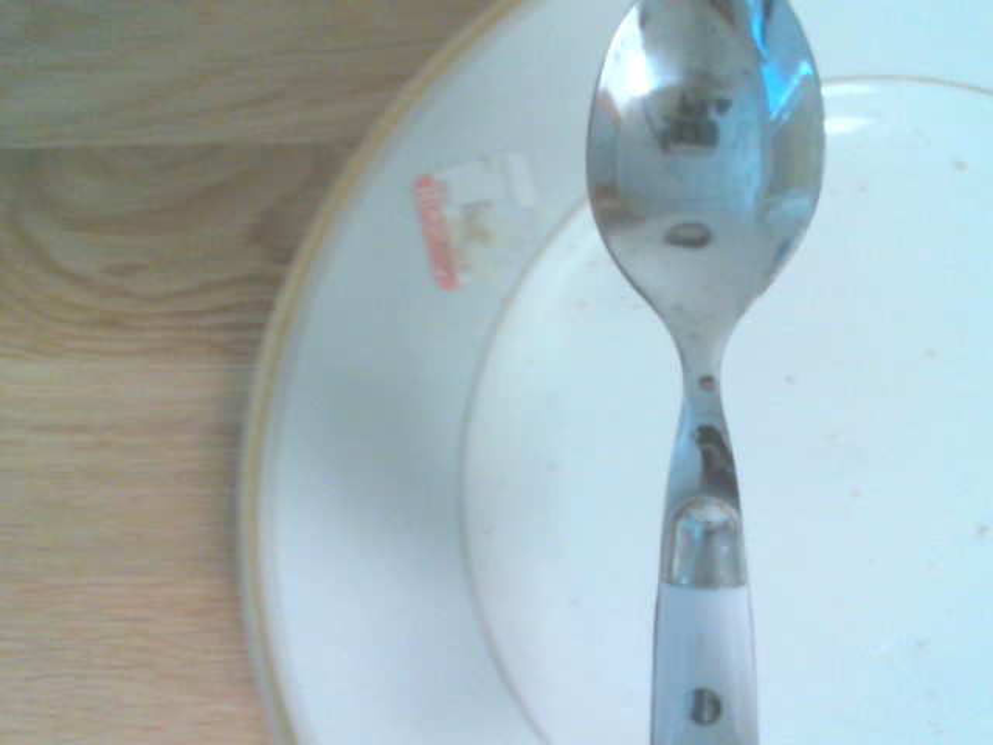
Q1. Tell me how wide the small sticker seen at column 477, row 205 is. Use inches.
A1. Best guess: 1.1in.

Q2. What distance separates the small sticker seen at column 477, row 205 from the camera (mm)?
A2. Close to 221mm.

